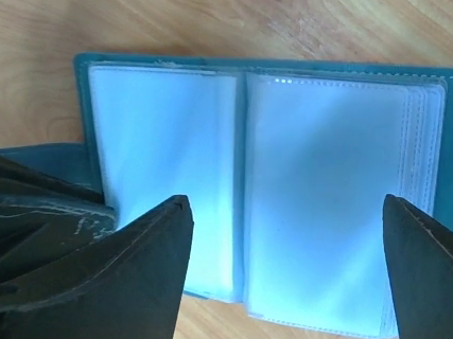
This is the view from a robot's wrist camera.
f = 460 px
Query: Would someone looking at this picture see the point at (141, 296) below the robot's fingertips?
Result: yes
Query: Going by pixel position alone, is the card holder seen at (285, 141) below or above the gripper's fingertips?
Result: above
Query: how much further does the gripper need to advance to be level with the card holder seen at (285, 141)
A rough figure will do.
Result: ~3 cm
